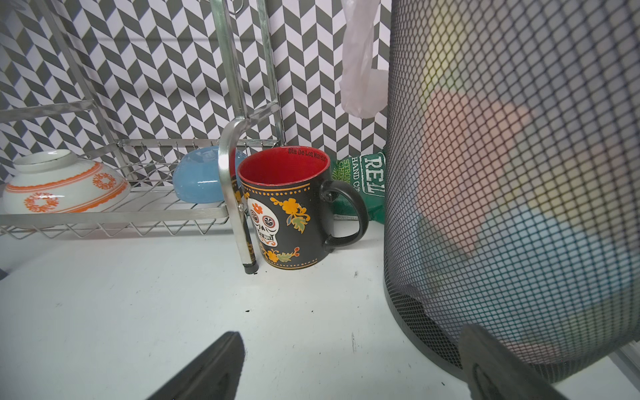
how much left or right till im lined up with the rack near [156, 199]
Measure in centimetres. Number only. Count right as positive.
-30.8

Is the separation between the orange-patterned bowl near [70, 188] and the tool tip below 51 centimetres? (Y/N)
Y

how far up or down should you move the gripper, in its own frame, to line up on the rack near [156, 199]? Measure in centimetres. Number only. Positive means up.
-8.1

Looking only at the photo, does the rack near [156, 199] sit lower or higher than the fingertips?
higher

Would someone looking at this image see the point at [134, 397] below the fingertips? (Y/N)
Y

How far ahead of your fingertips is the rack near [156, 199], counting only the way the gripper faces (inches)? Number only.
11.7

